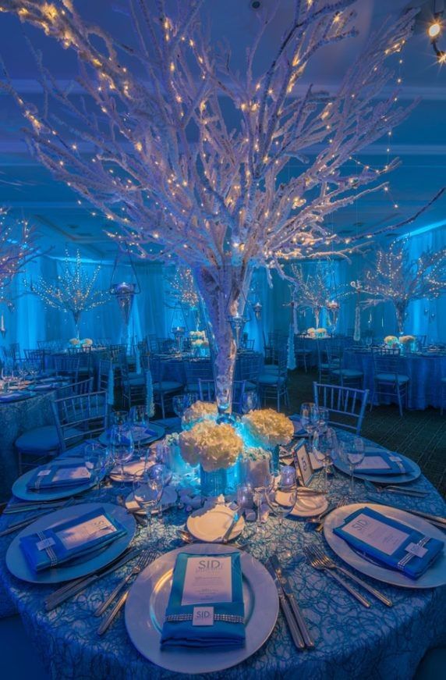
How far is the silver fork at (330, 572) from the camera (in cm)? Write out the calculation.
Edges: (307, 545), (367, 608)
Actual size across the view ≈ 24.8 cm
Apparent size = sqrt((367 - 307)^2 + (608 - 545)^2) = 87 px
Focal length ≈ 350 px
Depth = focal length * actual size / apparent size = 350 * 24.8 / 87 = 99.8 cm
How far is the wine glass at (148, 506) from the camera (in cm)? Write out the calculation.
Edges: (154, 479), (148, 535)
Actual size across the view ≈ 20.1 cm
Apparent size = sqrt((154 - 148)^2 + (535 - 479)^2) = 56 px
Depth = focal length * actual size / apparent size = 350 * 20.1 / 56 = 125.6 cm
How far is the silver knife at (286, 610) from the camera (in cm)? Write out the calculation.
Edges: (269, 558), (300, 650)
Actual size across the view ≈ 23.2 cm
Apparent size = sqrt((300 - 269)^2 + (650 - 558)^2) = 97 px
Depth = focal length * actual size / apparent size = 350 * 23.2 / 97 = 83.7 cm
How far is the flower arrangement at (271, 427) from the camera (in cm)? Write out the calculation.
Edges: (244, 425), (293, 425)
Actual size across the view ≈ 20.3 cm
Apparent size = 293 - 244 = 49 px
Depth = focal length * actual size / apparent size = 350 * 20.3 / 49 = 145.0 cm
